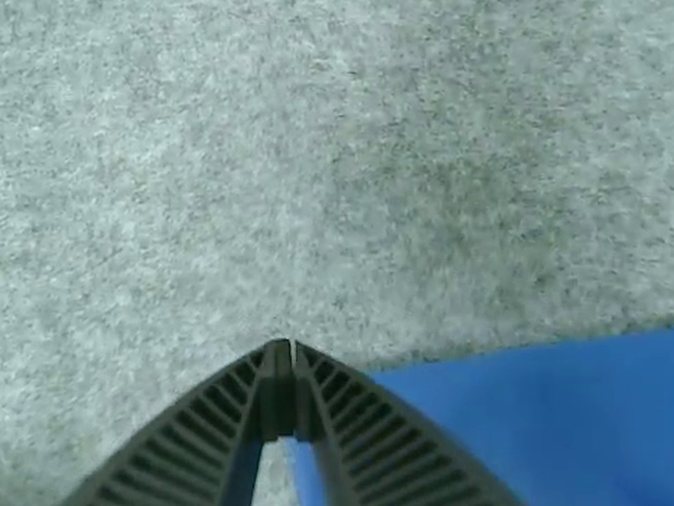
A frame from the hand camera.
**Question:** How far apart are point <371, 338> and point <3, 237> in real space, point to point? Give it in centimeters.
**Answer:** ~14.2 cm

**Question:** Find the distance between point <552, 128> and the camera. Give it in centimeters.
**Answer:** ~22.5 cm

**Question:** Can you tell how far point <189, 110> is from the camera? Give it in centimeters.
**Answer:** ~23.7 cm

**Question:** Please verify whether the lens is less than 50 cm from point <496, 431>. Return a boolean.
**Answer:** true

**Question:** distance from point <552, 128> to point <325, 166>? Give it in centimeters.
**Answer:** ~8.2 cm

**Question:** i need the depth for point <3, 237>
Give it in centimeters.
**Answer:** ~23.3 cm

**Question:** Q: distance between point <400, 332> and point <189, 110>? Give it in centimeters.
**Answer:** ~11.5 cm

